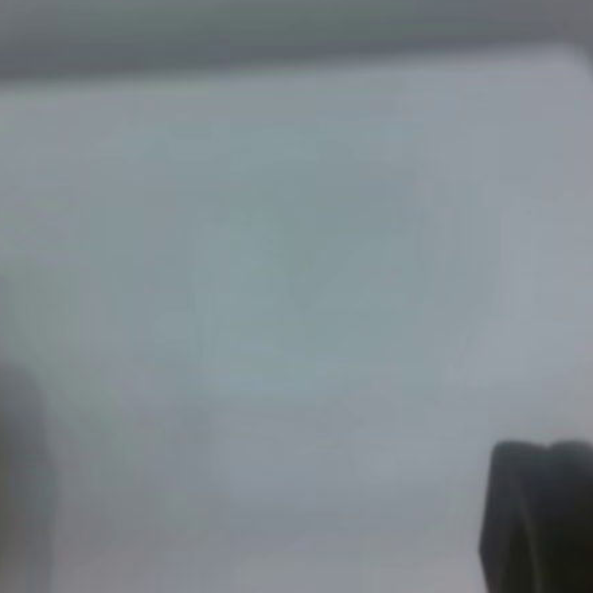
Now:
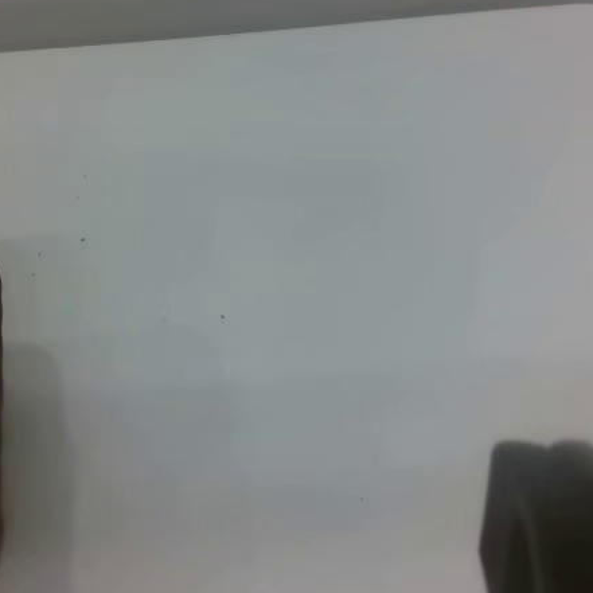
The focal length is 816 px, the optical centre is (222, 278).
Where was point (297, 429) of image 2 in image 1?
[272, 448]
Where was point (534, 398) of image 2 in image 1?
[498, 419]
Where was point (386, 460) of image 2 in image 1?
[357, 478]
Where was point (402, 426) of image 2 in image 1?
[373, 445]
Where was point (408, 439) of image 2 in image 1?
[378, 457]
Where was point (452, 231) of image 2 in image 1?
[422, 258]
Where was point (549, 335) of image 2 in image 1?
[513, 358]
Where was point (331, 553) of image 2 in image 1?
[303, 567]
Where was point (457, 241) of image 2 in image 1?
[427, 267]
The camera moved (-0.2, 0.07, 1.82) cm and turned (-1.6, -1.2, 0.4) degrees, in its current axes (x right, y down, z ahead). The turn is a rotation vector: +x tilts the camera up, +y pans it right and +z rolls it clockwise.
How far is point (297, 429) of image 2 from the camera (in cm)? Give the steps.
Match in image 1: (272, 448)
Lens distortion: small
Corrected for the turn = (272, 448) rotated by (1.6, 1.2, -0.4) degrees = (290, 424)
Shift in x = 290 - 297 = -7 px, too small to triangulate
Depth: about 43.2 cm
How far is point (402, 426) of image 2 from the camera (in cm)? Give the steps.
Match in image 1: (373, 445)
Lens distortion: small
Corrected for the turn = (373, 445) rotated by (1.6, 1.2, -0.4) degrees = (391, 421)
Shift in x = 391 - 402 = -11 px
Pixels from centre = 391 - 222 = 169 px
Depth = (focal length * move right - pixels from centre * move ahead) / shift = (816 * (-0.2) - 169 * 1.82) / (-11) = (-163.2 - 307.58) / (-11) = -470.78 / (-11) = 42.8 cm
